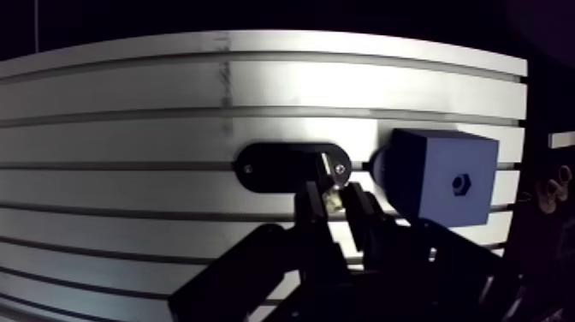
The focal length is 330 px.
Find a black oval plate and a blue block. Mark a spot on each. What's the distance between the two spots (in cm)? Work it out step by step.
Black oval plate: pixel (287, 167), depth ~ 28.8 cm
Blue block: pixel (444, 175), depth ~ 23.1 cm
Offset in the image plane ~ 12.1 cm
Depth offset = 28.8 - 23.1 = 5.7 cm
Distance = sqrt(offset in the image plane**2 + depth offset**2) = sqrt(12.1**2 + 5.7**2) = 13.4 cm
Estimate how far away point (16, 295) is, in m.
0.334
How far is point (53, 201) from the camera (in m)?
0.304
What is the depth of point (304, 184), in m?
0.292
